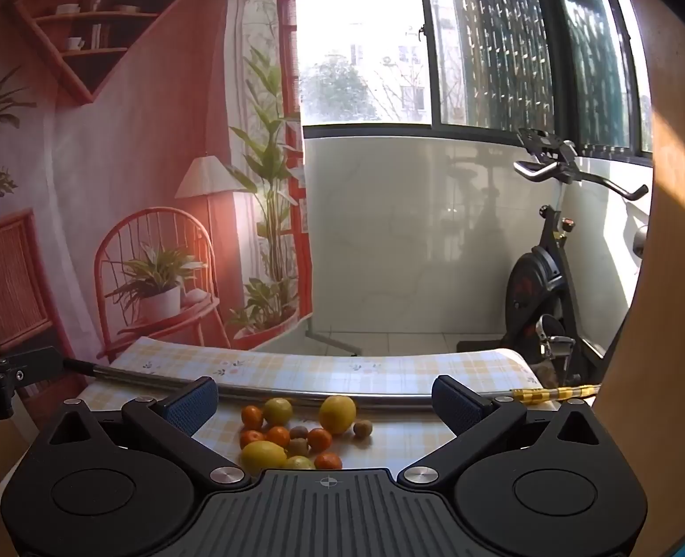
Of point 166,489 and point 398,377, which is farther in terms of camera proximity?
point 398,377

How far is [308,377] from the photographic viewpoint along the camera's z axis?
0.61 meters

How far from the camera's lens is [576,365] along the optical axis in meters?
0.82

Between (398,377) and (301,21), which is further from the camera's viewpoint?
(301,21)

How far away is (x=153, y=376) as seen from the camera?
21.61 inches

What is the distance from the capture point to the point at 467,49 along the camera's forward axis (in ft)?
4.45

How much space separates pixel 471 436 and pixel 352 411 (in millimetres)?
429

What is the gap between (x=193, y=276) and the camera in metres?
0.96

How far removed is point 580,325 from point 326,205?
116.9cm

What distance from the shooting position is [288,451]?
42.3 cm

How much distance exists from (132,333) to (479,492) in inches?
39.11

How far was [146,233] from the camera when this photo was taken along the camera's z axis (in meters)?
0.80

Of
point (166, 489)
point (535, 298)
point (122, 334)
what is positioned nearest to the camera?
point (166, 489)

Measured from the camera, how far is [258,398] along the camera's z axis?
0.52m

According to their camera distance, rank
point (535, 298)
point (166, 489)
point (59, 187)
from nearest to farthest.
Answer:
point (166, 489)
point (59, 187)
point (535, 298)

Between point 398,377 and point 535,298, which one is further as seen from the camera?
point 535,298

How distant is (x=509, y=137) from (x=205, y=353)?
1581 millimetres

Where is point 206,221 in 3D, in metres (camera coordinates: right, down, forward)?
(-0.427, -0.185, 0.973)

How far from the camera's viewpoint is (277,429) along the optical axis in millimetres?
436

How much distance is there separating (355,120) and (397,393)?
1.39 metres

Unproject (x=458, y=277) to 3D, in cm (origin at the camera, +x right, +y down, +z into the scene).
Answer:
(58.2, -1.2, 158.4)

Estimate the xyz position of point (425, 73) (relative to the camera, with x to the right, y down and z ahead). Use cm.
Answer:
(41.7, -101.2, 136.8)

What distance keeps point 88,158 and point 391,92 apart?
1.34m
